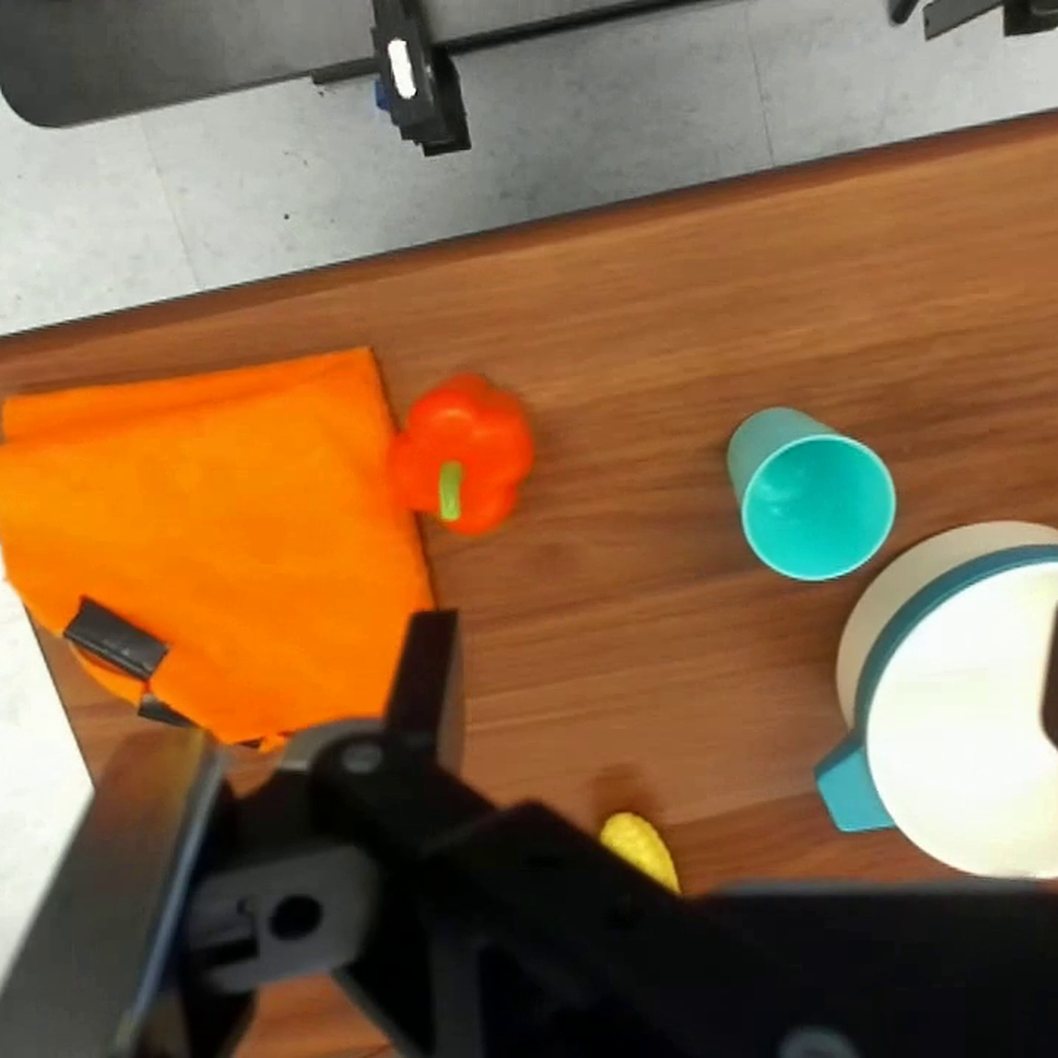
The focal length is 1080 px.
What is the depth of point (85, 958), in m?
0.086
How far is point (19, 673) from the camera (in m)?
1.247
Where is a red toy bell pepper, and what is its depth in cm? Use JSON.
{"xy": [465, 443], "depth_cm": 35.2}
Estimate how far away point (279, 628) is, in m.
0.426
